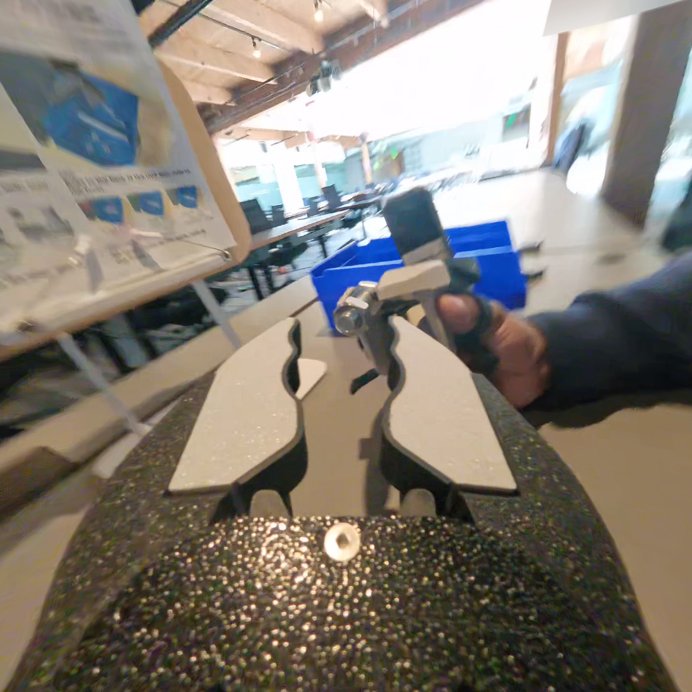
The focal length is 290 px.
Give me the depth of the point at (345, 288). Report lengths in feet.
1.4 feet

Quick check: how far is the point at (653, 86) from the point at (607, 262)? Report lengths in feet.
4.3 feet

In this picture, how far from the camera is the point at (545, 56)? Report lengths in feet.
14.1 feet

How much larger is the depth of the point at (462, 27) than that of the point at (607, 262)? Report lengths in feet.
12.9 feet

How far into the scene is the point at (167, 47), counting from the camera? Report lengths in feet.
13.4 feet

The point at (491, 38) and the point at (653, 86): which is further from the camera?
the point at (491, 38)

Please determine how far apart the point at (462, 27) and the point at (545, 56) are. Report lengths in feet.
4.3 feet

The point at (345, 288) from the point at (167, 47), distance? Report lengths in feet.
19.8 feet

